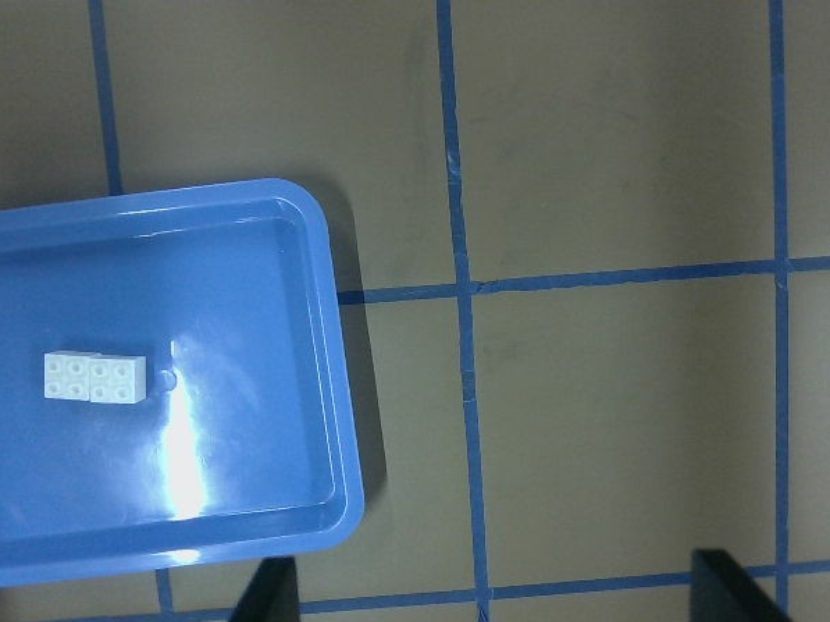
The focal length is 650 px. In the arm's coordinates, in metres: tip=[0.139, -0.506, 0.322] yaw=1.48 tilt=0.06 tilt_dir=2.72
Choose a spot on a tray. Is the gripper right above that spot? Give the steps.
Tray: at (209, 278)
Spot straight below the gripper: (451, 387)
Error right in the picture ≈ -0.177 m
Error up in the picture ≈ 0.086 m
Picture right, in the arm's axes = (cos(yaw), sin(yaw)) = (cos(1.48), sin(1.48)) = (0.091, 0.996)
Picture up, in the arm's axes = (-sin(yaw), cos(yaw)) = (-0.996, 0.091)
Move = error right × picture right + error up × picture up = -0.177 × (0.091, 0.996) + 0.086 × (-0.996, 0.091) = (-0.102, -0.168) m
Goal = tip + move = (0.139, -0.506) + (-0.102, -0.168) = (0.037, -0.674) m
Length of the move = √((-0.102)² + (-0.168)²) = 0.197 m
Lined up (within 0.02 m)? 0.197 ≥ 0.02, so no
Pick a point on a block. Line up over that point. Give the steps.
Block: at (116, 376)
Spot straight below the gripper: (451, 387)
Error right in the picture ≈ -0.242 m
Error up in the picture ≈ 0.017 m
Picture right, in the arm's axes = (cos(yaw), sin(yaw)) = (cos(1.48), sin(1.48)) = (0.091, 0.996)
Picture up, in the arm's axes = (-sin(yaw), cos(yaw)) = (-0.996, 0.091)
Move = error right × picture right + error up × picture up = -0.242 × (0.091, 0.996) + 0.017 × (-0.996, 0.091) = (-0.039, -0.239) m
Goal = tip + move = (0.139, -0.506) + (-0.039, -0.239) = (0.100, -0.745) m
Length of the move = √((-0.039)² + (-0.239)²) = 0.242 m
Lined up to begin with (within 0.02 m)? 0.242 ≥ 0.02, so no
